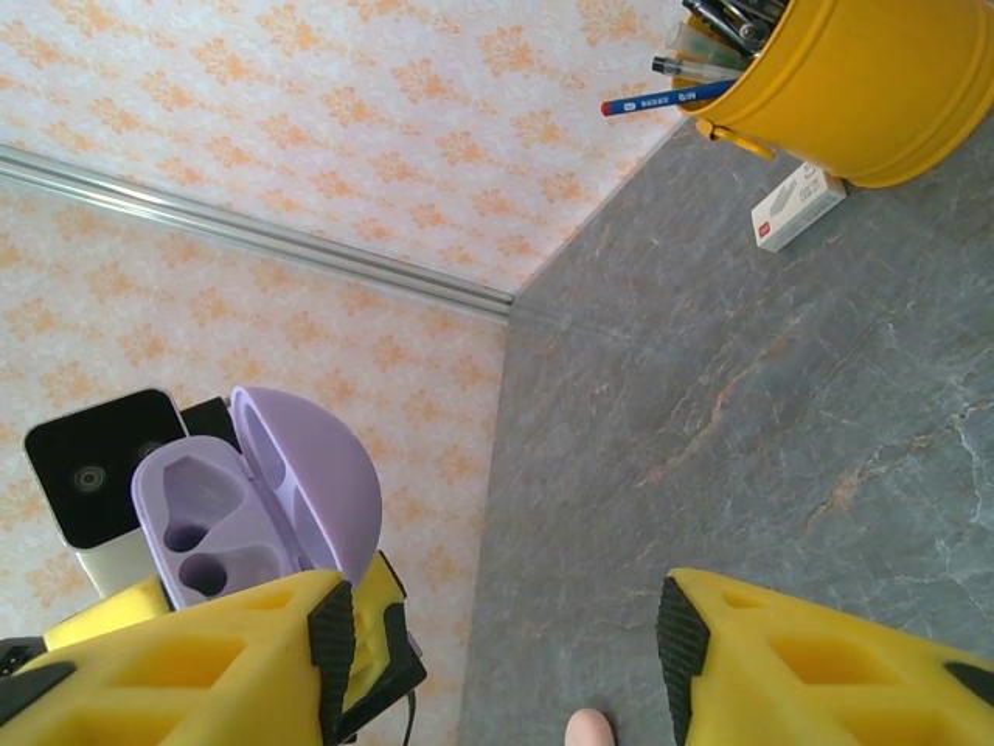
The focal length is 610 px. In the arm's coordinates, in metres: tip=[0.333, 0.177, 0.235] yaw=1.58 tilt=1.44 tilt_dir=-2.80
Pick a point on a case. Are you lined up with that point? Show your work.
Case: pixel (210, 505)
Spot straight below the gripper: right of the picture
Offset right in the picture ~ -0.035 m
Offset up in the picture ~ 0.023 m
Picture right, in the arm's axes = (cos(yaw), sin(yaw)) = (cos(1.58), sin(1.58)) = (-0.009, 1.000)
Picture up, in the arm's axes = (-sin(yaw), cos(yaw)) = (-1.000, -0.009)
Move = offset right * picture right + offset up * picture up = -0.035 * (-0.009, 1.000) + 0.023 * (-1.000, -0.009) = (-0.023, -0.035) m
Goal = tip + move = (0.333, 0.177) + (-0.023, -0.035) = (0.310, 0.142) m
Distance to move = sqrt((-0.023)**2 + (-0.035)**2) = 0.042 m
Lined up (within 0.02 m)? 0.042 >= 0.02, so no
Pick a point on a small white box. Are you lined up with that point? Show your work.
Small white box: pixel (800, 209)
Spot straight below the gripper: right of the picture
Offset right in the picture ~ -0.027 m
Offset up in the picture ~ 0.268 m
Picture right, in the arm's axes = (cos(yaw), sin(yaw)) = (cos(1.58), sin(1.58)) = (-0.009, 1.000)
Picture up, in the arm's axes = (-sin(yaw), cos(yaw)) = (-1.000, -0.009)
Move = offset right * picture right + offset up * picture up = -0.027 * (-0.009, 1.000) + 0.268 * (-1.000, -0.009) = (-0.268, -0.029) m
Goal = tip + move = (0.333, 0.177) + (-0.268, -0.029) = (0.065, 0.148) m
Distance to move = sqrt((-0.268)**2 + (-0.029)**2) = 0.270 m
Lined up (within 0.02 m)? 0.270 >= 0.02, so no
